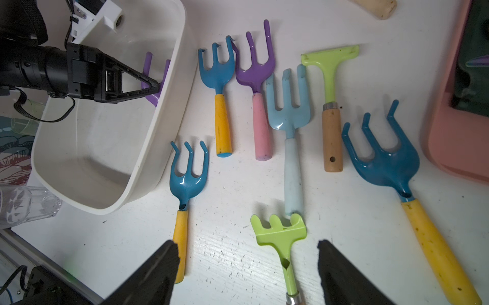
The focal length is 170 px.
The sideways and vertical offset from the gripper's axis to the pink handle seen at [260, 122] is 2.4 cm right and 0.6 cm up.
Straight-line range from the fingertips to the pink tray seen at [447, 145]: 26.9 cm.
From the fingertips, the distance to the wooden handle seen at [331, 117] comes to 20.4 cm.
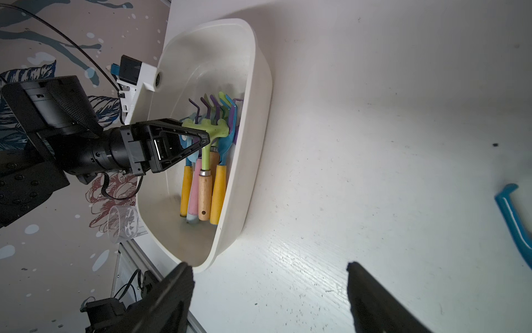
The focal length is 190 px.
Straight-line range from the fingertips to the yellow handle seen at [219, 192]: 24.7 cm.
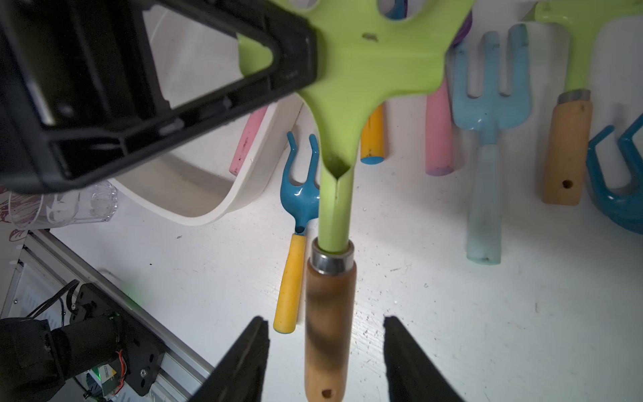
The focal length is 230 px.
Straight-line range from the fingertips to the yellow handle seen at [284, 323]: 17.2 cm.
